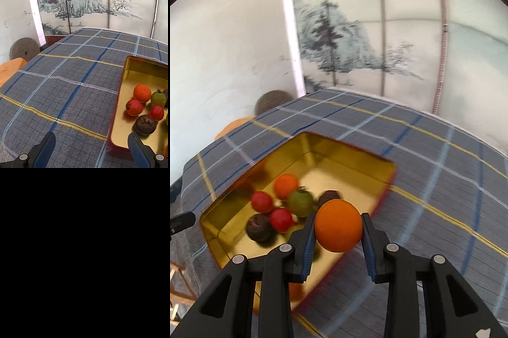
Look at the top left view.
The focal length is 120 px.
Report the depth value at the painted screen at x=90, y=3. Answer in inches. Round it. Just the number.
40
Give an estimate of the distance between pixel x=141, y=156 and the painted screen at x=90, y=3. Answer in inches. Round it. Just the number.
52
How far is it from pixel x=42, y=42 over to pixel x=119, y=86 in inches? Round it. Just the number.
71
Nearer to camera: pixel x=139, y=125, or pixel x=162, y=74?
pixel x=139, y=125
